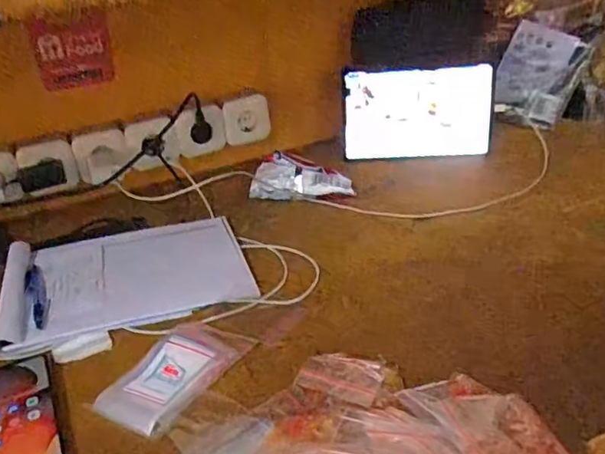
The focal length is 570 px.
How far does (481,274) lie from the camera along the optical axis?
0.710m

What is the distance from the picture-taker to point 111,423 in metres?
0.509

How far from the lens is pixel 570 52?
1.038 m

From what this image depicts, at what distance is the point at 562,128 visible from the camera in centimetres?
110.2

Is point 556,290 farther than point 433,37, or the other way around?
point 433,37

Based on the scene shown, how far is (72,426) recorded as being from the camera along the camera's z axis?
1.662 feet

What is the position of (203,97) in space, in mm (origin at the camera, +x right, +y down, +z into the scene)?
(-177, -232, 1007)

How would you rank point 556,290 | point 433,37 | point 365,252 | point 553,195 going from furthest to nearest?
point 433,37 → point 553,195 → point 365,252 → point 556,290

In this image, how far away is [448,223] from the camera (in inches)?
32.38

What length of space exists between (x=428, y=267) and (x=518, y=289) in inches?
4.29

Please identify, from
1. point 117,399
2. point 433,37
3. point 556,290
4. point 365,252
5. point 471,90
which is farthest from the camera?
point 433,37

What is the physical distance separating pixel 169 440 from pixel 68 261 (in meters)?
0.361

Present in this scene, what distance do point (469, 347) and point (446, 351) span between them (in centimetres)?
2.5

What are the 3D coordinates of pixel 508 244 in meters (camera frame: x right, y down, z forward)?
(0.269, 0.023, 0.765)

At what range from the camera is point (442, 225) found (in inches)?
32.16

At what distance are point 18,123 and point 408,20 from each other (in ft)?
2.481

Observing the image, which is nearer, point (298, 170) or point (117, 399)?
point (117, 399)

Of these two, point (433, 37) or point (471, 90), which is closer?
point (471, 90)

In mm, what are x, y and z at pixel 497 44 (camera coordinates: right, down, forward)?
(362, -341, 1085)

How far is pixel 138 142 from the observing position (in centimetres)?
91.8

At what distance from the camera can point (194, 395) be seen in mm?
537

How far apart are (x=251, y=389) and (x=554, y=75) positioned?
833mm

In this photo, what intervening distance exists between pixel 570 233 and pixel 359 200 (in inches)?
12.36
